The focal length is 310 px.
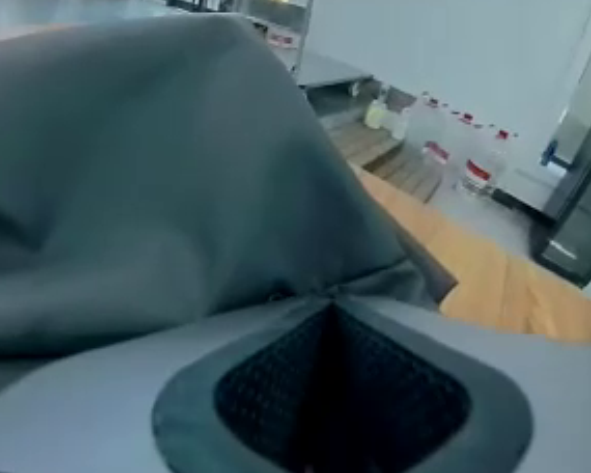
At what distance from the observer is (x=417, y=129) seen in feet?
6.640

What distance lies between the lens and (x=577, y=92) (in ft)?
4.680

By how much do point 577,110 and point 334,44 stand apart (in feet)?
6.442

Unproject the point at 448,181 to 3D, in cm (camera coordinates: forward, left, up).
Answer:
(202.4, -107.5, 34.5)

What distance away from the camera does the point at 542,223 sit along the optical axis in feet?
6.427

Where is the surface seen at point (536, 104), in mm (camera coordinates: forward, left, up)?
(1611, -1623, 790)

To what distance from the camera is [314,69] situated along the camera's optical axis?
1887 mm

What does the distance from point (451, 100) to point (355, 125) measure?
0.779m

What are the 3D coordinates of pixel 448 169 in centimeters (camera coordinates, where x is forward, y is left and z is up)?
(199.5, -107.0, 42.9)

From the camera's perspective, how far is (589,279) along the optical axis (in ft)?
4.935

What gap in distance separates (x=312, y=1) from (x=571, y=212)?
185.1cm

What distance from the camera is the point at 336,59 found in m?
2.326

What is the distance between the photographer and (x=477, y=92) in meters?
1.801

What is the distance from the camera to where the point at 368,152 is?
1.718 metres

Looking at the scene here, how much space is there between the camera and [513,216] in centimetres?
195.2

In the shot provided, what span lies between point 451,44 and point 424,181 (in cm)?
104.0

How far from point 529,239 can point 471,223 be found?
1.575 feet
